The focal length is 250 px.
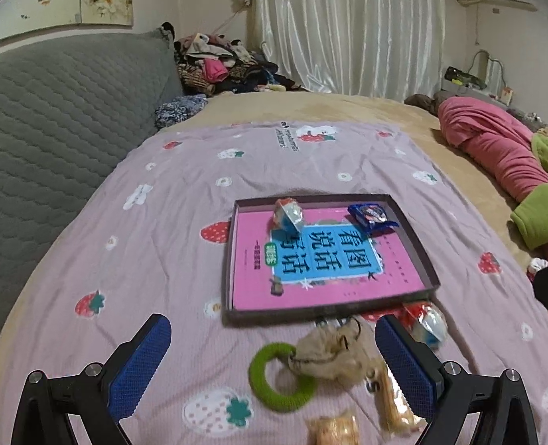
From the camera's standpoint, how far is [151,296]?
1.049 ft

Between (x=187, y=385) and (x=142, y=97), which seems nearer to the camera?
(x=187, y=385)

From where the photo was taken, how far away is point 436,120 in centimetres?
114.3

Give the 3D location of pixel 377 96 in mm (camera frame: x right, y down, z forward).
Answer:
(1149, -1445, 2333)

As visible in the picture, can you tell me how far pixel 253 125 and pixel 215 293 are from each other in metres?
0.674

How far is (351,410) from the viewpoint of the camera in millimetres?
196

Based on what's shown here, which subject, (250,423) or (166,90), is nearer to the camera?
(250,423)

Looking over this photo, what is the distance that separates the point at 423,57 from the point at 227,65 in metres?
2.294

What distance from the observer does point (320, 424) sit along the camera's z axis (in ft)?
0.575

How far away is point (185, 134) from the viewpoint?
2.695 feet

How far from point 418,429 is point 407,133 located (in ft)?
3.266

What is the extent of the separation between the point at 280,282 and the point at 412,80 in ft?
10.005

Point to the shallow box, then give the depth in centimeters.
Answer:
(331,311), 29.3 centimeters

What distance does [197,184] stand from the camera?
0.543 m

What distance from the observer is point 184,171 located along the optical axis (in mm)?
589

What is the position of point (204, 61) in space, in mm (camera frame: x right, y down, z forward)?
(-493, -1172, 1444)

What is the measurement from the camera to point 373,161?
1.951 ft

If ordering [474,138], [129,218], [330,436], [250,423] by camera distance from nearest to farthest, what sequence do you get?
[330,436], [250,423], [129,218], [474,138]
